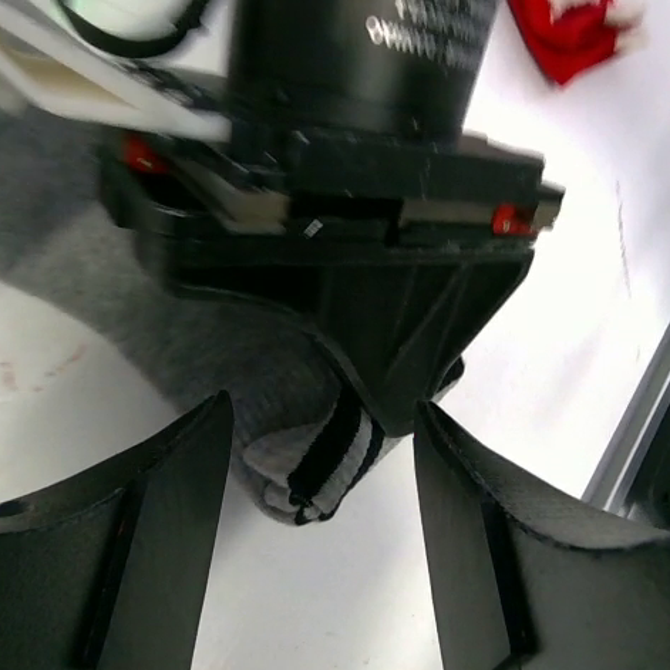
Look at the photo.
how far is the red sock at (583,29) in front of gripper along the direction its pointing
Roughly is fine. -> ~22 centimeters
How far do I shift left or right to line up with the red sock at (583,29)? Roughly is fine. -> 12 centimeters right
